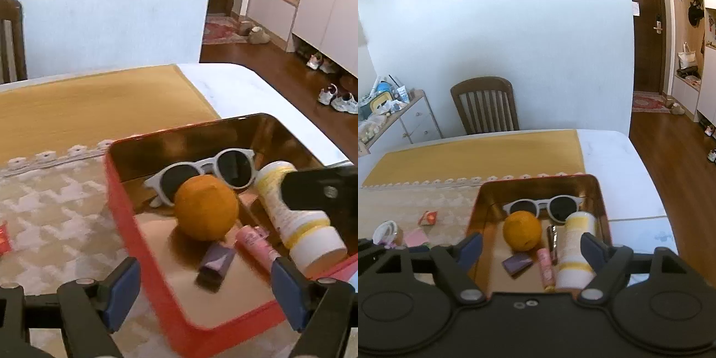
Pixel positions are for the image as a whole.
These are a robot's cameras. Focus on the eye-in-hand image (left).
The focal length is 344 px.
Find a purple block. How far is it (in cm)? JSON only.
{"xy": [215, 266], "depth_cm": 25.6}
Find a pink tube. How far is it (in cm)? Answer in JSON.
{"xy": [256, 244], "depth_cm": 28.2}
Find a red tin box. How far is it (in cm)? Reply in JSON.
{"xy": [136, 244], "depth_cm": 24.2}
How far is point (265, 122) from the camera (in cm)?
35.4
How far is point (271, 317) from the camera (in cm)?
22.4
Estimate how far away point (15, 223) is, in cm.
28.2
